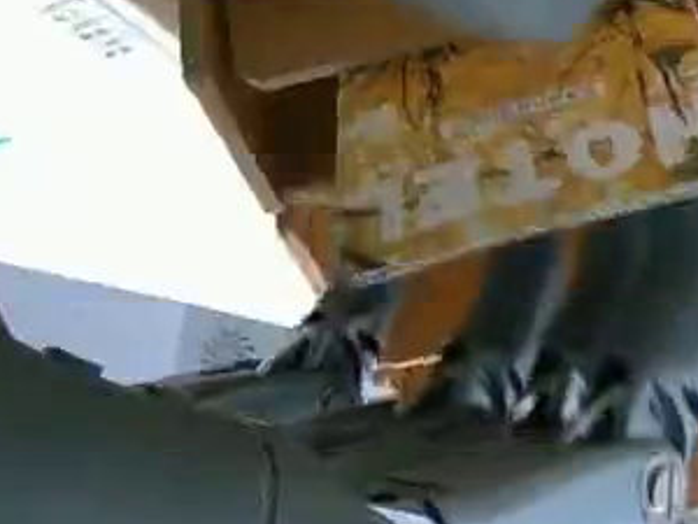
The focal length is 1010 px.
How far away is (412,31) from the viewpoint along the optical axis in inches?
6.10

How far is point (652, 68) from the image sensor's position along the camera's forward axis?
134 mm

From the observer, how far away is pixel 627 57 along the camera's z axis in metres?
0.137

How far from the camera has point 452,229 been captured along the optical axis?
0.431 feet

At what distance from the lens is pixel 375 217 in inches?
5.45

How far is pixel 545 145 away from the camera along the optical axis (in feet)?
0.438

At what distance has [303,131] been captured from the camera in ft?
0.601

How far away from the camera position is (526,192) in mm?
130
